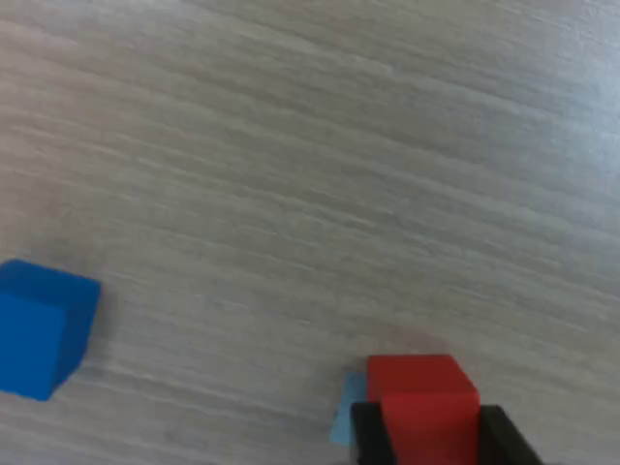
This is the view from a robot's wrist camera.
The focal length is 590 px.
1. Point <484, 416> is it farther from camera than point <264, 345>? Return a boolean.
False
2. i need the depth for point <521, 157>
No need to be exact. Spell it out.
Seventeen centimetres
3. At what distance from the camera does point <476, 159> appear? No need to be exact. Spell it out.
Seventeen centimetres
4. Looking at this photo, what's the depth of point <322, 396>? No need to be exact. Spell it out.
Eighteen centimetres
